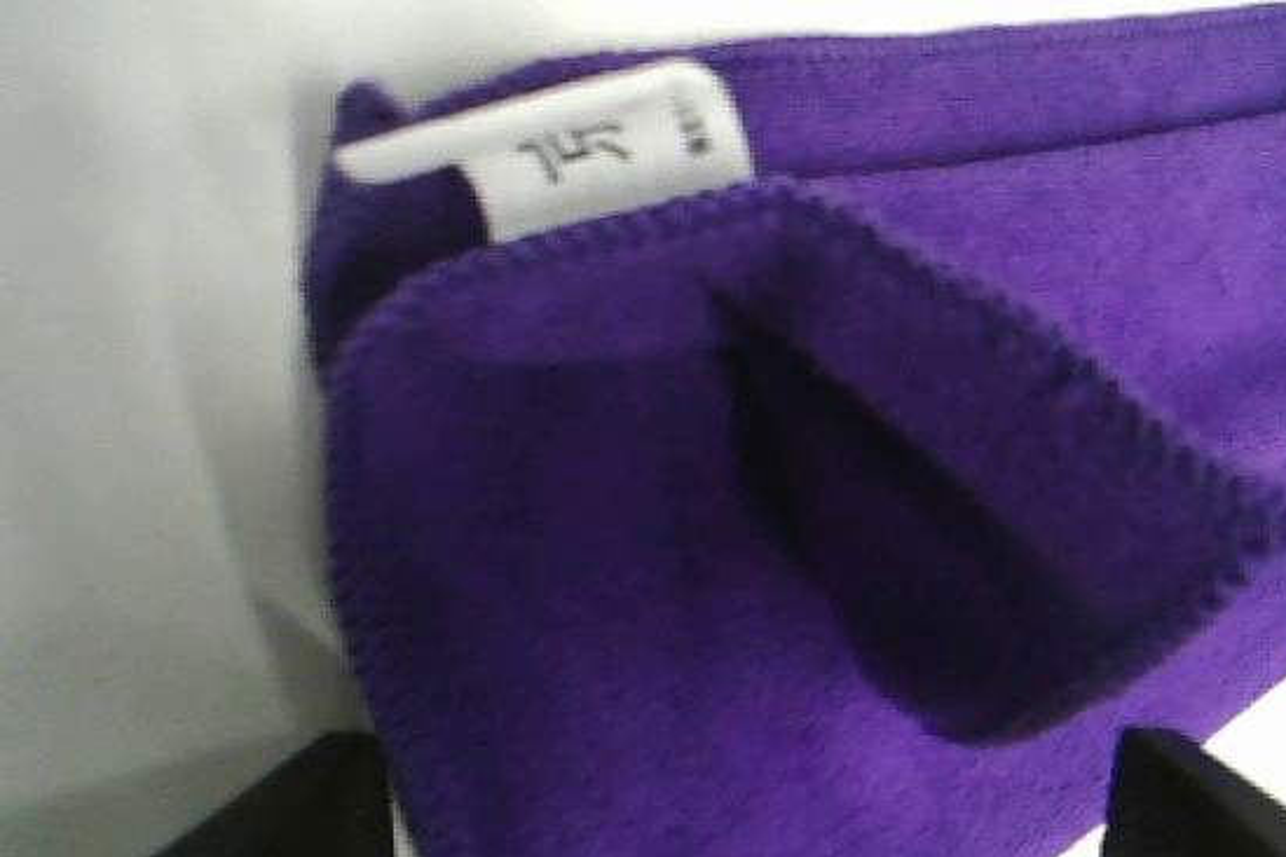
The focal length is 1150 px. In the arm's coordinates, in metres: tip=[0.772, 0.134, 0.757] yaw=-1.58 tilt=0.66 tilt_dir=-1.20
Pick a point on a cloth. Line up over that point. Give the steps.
Cloth: pixel (736, 509)
Spot straight below the gripper: (626, 750)
Error right in the picture ≈ 0.016 m
Error up in the picture ≈ 0.028 m
Picture right, in the arm's axes = (cos(yaw), sin(yaw)) = (cos(-1.58), sin(-1.58)) = (-0.009, -1.000)
Picture up, in the arm's axes = (-sin(yaw), cos(yaw)) = (1.000, -0.009)
Move = error right × picture right + error up × picture up = 0.016 × (-0.009, -1.000) + 0.028 × (1.000, -0.009) = (0.028, -0.016) m
Goal = tip + move = (0.772, 0.134) + (0.028, -0.016) = (0.800, 0.118) m
Length of the move = √(0.028² + (-0.016)²) = 0.032 m
Lined up already (within 0.02 m)? 0.032 ≥ 0.02, so no
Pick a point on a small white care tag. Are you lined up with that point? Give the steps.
Small white care tag: pixel (647, 134)
Spot straight below the gripper: (626, 750)
Error right in the picture ≈ -0.014 m
Error up in the picture ≈ 0.067 m
Picture right, in the arm's axes = (cos(yaw), sin(yaw)) = (cos(-1.58), sin(-1.58)) = (-0.009, -1.000)
Picture up, in the arm's axes = (-sin(yaw), cos(yaw)) = (1.000, -0.009)
Move = error right × picture right + error up × picture up = -0.014 × (-0.009, -1.000) + 0.067 × (1.000, -0.009) = (0.067, 0.013) m
Goal = tip + move = (0.772, 0.134) + (0.067, 0.013) = (0.839, 0.147) m
Length of the move = √(0.067² + 0.013²) = 0.068 m
Lined up (within 0.02 m)? 0.068 ≥ 0.02, so no
